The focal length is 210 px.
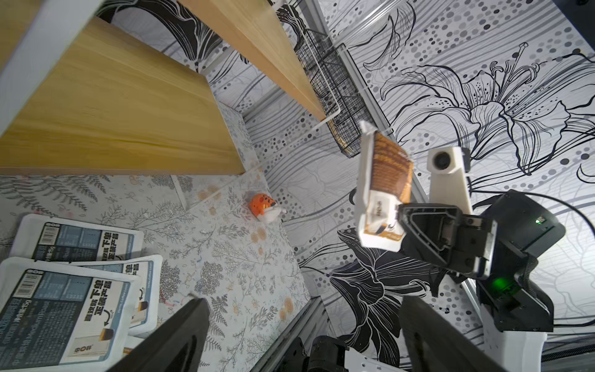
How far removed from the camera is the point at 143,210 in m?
0.37

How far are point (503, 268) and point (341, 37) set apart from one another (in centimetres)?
76.6

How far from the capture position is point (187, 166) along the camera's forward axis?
27.8 cm

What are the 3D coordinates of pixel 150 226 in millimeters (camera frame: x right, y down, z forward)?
(-263, 64, 366)

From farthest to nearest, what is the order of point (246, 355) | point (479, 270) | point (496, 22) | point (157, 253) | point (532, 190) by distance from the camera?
1. point (496, 22)
2. point (532, 190)
3. point (246, 355)
4. point (157, 253)
5. point (479, 270)

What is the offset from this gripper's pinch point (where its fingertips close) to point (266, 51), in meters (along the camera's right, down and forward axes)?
(-0.028, -0.153, 0.074)

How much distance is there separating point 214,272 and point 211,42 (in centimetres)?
56.5

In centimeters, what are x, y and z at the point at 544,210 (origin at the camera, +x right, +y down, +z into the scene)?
(29.4, 2.6, 25.3)

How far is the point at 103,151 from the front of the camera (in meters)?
0.20

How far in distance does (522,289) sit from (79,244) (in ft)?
1.88

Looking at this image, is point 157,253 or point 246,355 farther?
point 246,355

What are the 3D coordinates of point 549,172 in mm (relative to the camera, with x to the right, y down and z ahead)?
(652, -36, 550)

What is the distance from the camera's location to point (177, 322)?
0.261 ft

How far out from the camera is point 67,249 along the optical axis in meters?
0.26

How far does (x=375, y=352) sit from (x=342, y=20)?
3.401 feet

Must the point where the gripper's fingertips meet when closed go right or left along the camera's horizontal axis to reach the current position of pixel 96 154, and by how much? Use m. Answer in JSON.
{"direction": "left", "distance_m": 0.186}

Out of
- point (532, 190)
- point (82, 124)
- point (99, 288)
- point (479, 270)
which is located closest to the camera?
point (82, 124)

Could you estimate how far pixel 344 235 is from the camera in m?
0.75

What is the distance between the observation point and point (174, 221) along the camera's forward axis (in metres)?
0.41

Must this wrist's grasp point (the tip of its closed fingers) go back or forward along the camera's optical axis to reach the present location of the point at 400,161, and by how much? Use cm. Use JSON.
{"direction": "forward", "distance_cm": 11.1}

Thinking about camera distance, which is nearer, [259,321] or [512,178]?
[259,321]

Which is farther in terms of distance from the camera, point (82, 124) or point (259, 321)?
point (259, 321)

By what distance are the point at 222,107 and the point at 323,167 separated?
1.365 feet

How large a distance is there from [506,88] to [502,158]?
0.607 feet

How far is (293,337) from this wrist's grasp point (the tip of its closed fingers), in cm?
56.1

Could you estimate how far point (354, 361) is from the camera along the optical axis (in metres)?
0.41

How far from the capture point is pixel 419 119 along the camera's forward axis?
0.68 m
